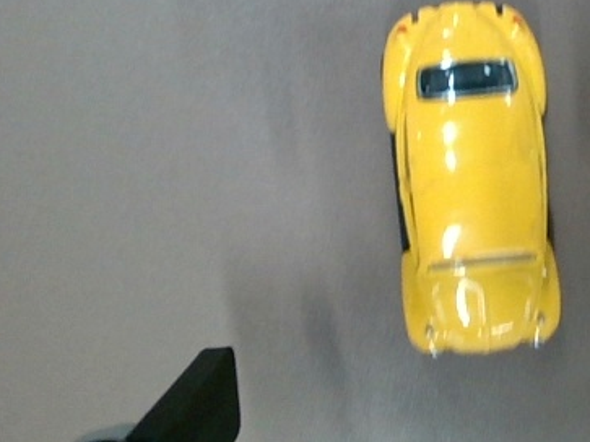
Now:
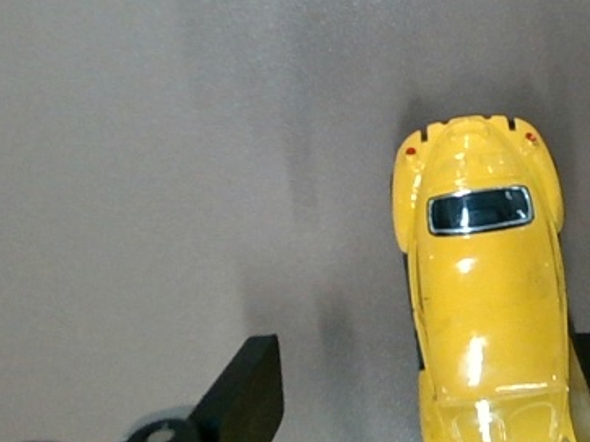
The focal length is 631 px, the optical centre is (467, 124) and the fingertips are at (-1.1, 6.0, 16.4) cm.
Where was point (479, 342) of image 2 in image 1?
[460, 202]
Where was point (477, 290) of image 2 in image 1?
[460, 150]
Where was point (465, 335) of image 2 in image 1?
[448, 195]
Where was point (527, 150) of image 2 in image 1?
[514, 33]
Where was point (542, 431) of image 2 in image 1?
[518, 307]
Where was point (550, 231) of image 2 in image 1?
[533, 110]
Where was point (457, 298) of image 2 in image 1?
[441, 158]
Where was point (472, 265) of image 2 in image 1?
[456, 128]
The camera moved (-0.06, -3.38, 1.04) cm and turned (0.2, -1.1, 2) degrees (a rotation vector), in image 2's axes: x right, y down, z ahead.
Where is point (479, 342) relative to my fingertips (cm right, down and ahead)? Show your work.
In image 1: (460, 202)
Lens distortion: small
With the camera's turn undone = (460, 202) rotated by (-0.2, 1.1, -2) degrees = (475, 204)
Disparity in y = 204 - 342 = -138 px
Pixels from centre = 204 - 124 = 80 px
Depth = (focal length * move down - pixels from centre * move ahead) / disparity = (631 * (-3.38) - 80 * 1.04) / (-138) = (-2132.78 - 83.2) / (-138) = -2215.98 / (-138) = 16.1 cm
Right of the camera = (x - centre x) * depth / focal length = (479 - 467) * 16.1 / 631 = 0.3 cm
Down from the camera = (y - centre y) * depth / focal length = (342 - 124) * 16.1 / 631 = 5.6 cm
Offset = (right, down, depth) - fingertips = (0.3, 5.6, 16.1) - (-1.1, 6.0, 16.4) = (1.4, -0.4, -0.3) cm
Between the fingers? yes
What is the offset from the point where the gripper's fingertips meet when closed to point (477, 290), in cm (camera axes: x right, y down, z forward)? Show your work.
In image 1: (460, 150)
Lens distortion: small
With the camera's turn undone = (460, 150) rotated by (-0.2, 1.1, -2) degrees = (473, 152)
Disparity in y = 152 - 290 = -138 px
Pixels from centre = 152 - 124 = 28 px
Depth = (focal length * move down - pixels from centre * move ahead) / disparity = (631 * (-3.38) - 28 * 1.04) / (-138) = (-2132.78 - 29.12) / (-138) = -2161.9 / (-138) = 15.7 cm
Right of the camera = (x - centre x) * depth / focal length = (477 - 467) * 15.7 / 631 = 0.2 cm
Down from the camera = (y - centre y) * depth / focal length = (290 - 124) * 15.7 / 631 = 4.1 cm
Offset = (right, down, depth) - fingertips = (0.2, 4.1, 15.7) - (-1.1, 6.0, 16.4) = (1.3, -1.9, -0.7) cm
Between the fingers? no
